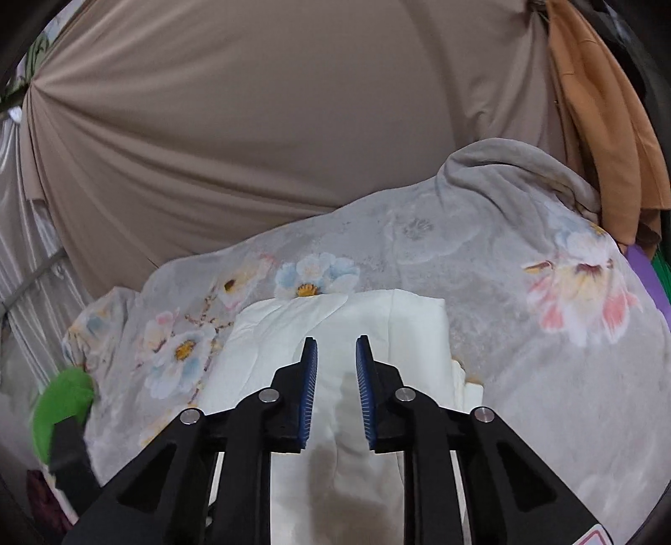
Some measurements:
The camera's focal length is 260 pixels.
[request] Is the gap between the camera and pixel (258, 77) smaller than 700 millimeters?
[reply] yes
[request] What's the distance from my viewpoint to pixel (231, 98)?
[reply] roughly 414 millimeters
[request] Judging by depth only, is pixel (393, 398) nearer to the viewer than pixel (407, 64)?
[reply] yes
[request] Looking at this photo, what's the depth of pixel (542, 265)?
[reply] roughly 305 millimeters
[request] Between pixel (258, 77) and pixel (308, 123), what's the distance?
[reply] roughly 153 millimeters
[request] I need to know: is pixel (418, 289) nearer the camera than pixel (308, 123) is?
[reply] yes
[request] What is the direct line distance between pixel (407, 64) and pixel (542, 265)?
[reply] roughly 463 millimeters
